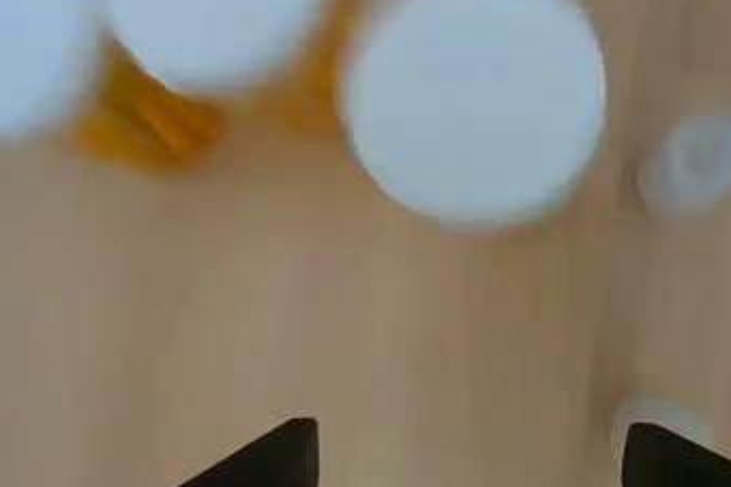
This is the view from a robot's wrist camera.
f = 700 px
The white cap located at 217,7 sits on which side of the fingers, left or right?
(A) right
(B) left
(B)
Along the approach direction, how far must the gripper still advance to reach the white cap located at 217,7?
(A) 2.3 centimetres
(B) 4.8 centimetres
(B)
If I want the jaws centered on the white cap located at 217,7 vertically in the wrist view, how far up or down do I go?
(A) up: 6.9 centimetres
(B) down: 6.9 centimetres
(A)
